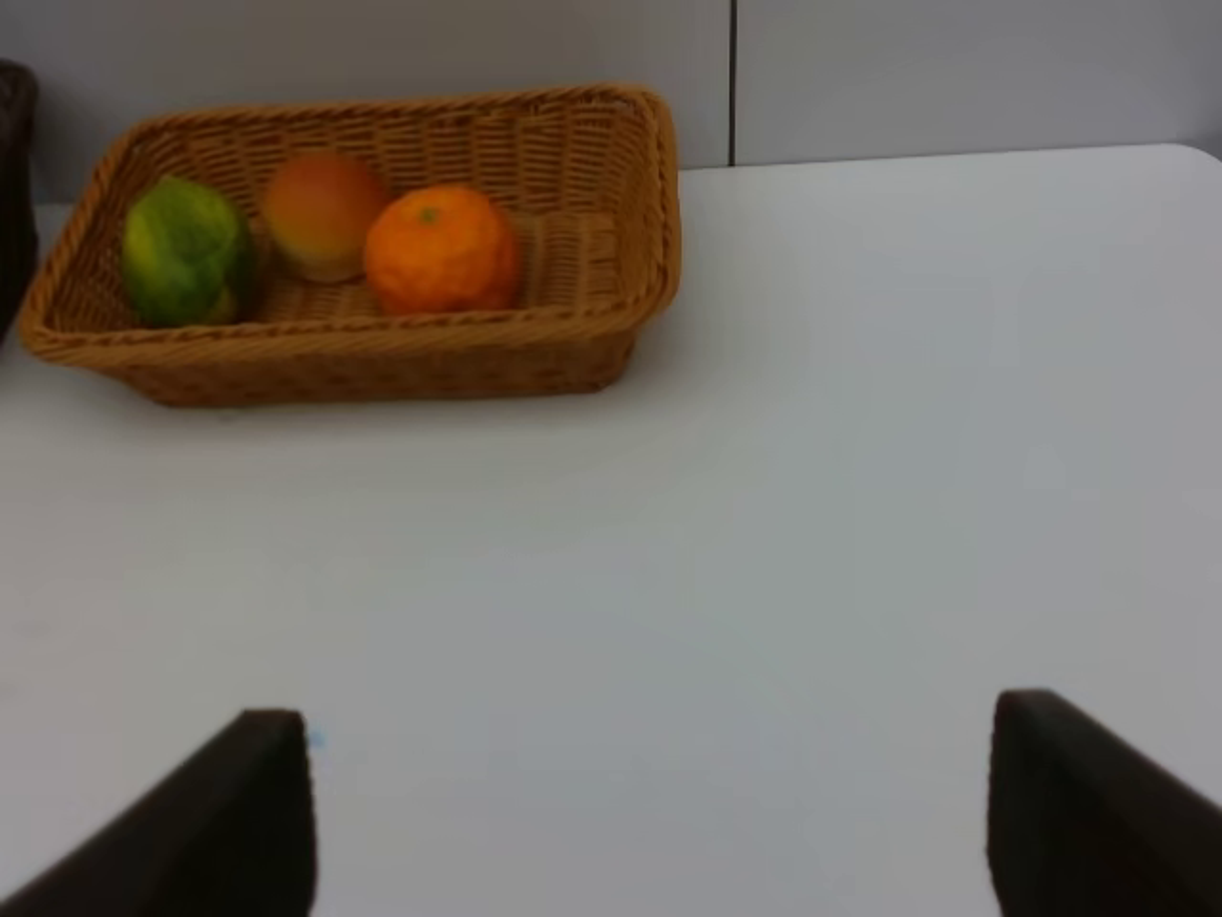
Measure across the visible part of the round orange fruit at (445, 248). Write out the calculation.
Actual size ≈ 7.3 cm
Edge pixels: (364, 253), (517, 245)
Apparent size = √((517 - 364)² + (253 - 245)²) = 153 px
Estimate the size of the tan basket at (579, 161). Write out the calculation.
Actual size ≈ 29.6 cm
Edge pixels: (41, 272), (678, 233)
Apparent size = √((678 - 41)² + (272 - 233)²) = 638 px
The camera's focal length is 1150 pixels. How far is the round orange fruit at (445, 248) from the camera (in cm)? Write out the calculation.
Distance = focal length × actual size / apparent size = 1150 × 7.3 / 153 = 54.9 cm
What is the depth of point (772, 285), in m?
0.601
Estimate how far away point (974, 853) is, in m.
0.381
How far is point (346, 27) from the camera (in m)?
0.617
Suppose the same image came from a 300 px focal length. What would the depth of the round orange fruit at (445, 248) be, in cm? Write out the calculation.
Distance = focal length × actual size / apparent size = 300 × 7.3 / 153 = 14.3 cm
